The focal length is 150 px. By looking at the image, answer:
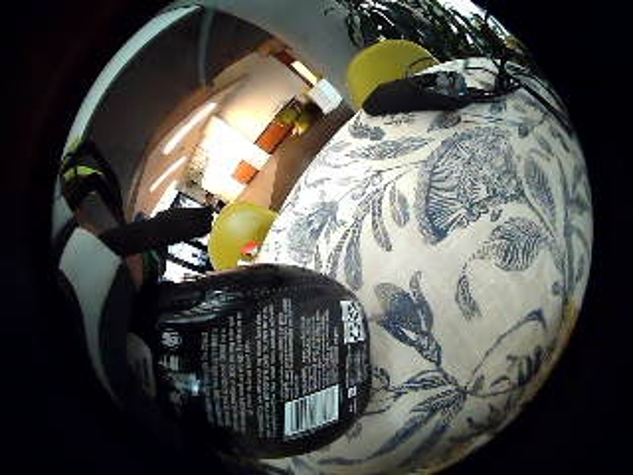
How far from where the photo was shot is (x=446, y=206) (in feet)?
0.277

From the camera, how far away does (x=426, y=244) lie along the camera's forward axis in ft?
0.283

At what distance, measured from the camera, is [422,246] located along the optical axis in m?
0.088

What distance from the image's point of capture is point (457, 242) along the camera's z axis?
0.069 meters

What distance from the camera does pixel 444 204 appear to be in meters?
0.086
